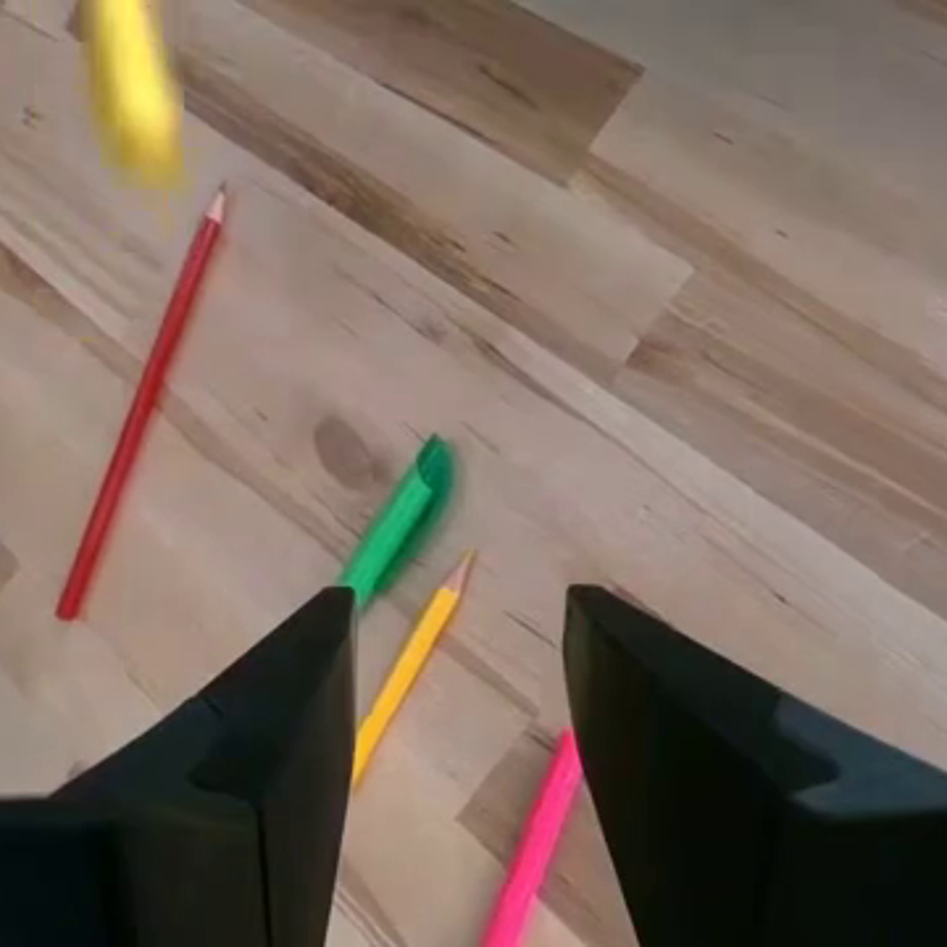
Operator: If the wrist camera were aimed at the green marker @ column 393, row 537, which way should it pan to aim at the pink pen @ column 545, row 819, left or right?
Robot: Right.
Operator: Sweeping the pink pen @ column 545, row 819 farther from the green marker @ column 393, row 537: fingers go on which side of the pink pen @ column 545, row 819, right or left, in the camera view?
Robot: Left.
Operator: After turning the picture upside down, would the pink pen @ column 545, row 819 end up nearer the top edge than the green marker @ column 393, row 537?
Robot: Yes.
